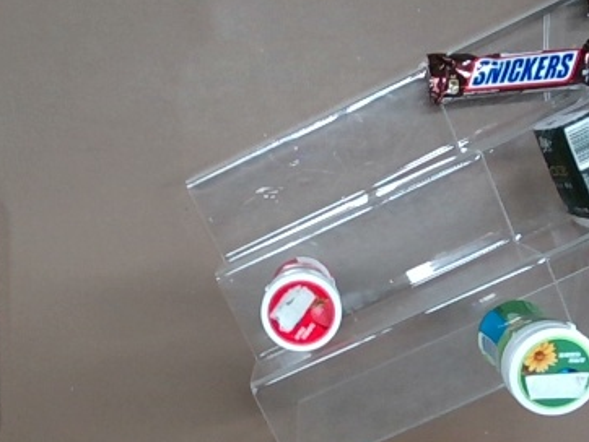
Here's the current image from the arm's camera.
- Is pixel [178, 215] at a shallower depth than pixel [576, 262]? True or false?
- false
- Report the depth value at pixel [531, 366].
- The z-distance from the camera to pixel [531, 366] is 346 mm.
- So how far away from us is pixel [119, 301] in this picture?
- Pixel [119, 301] sits 582 mm from the camera.
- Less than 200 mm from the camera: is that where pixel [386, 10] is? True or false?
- false
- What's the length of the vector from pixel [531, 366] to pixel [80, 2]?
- As the crow flies, pixel [531, 366] to pixel [80, 2] is 454 mm.
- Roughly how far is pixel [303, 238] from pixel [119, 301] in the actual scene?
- The distance separating pixel [303, 238] and pixel [119, 301] is roughly 177 mm.
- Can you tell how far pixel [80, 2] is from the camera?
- In this image, the depth of pixel [80, 2] is roughly 558 mm.
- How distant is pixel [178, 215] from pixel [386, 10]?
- Going straight from pixel [386, 10] to pixel [178, 215] covers 246 mm.
